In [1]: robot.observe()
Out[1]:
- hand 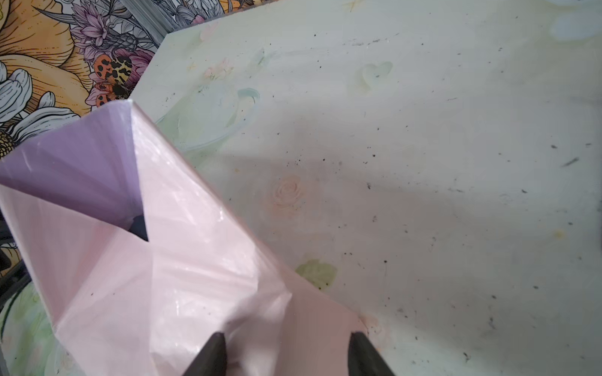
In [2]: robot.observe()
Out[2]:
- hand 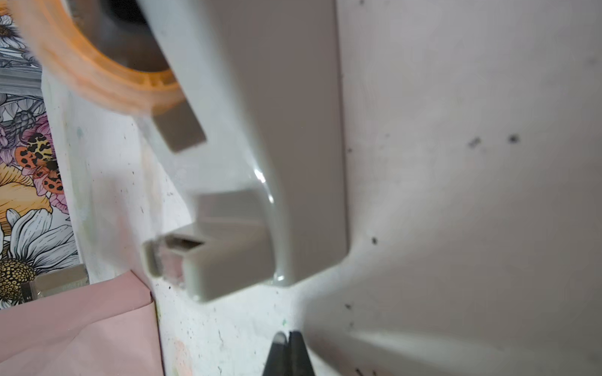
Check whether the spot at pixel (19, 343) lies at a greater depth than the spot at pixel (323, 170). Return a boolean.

True

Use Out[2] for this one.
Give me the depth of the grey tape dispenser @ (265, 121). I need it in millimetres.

53 millimetres.

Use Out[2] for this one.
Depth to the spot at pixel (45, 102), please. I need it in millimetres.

577 millimetres.

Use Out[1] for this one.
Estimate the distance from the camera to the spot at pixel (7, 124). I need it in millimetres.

475 millimetres.

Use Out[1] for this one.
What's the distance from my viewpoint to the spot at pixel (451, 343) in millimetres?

168 millimetres.

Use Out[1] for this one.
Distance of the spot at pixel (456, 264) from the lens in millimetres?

186 millimetres.

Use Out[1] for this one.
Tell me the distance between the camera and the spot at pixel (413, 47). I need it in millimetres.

288 millimetres.

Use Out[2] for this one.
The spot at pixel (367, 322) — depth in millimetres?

76 millimetres.

